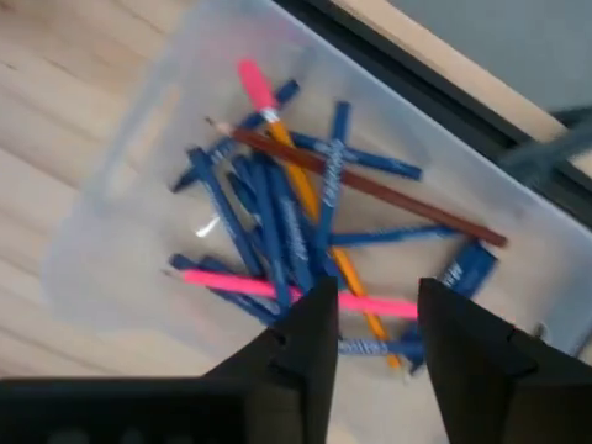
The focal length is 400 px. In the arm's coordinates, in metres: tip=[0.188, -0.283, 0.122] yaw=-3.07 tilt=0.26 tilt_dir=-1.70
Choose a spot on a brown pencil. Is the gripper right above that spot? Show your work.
Brown pencil: pixel (373, 185)
Going straight down, the gripper lands at: (352, 235)
Offset right in the picture ~ 0.011 m
Offset up in the picture ~ 0.027 m
Picture right, in the arm's axes = (cos(yaw), sin(yaw)) = (cos(-3.07), sin(-3.07)) = (-0.997, -0.072)
Picture up, in the arm's axes = (-sin(yaw), cos(yaw)) = (0.072, -0.997)
Move = offset right * picture right + offset up * picture up = 0.011 * (-0.997, -0.072) + 0.027 * (0.072, -0.997) = (-0.009, -0.028) m
New position = tip + move = (0.188, -0.283) + (-0.009, -0.028) = (0.179, -0.311) m
Length of the move = sqrt((-0.009)**2 + (-0.028)**2) = 0.029 m
Lined up (within 0.02 m)? 0.029 >= 0.02, so no
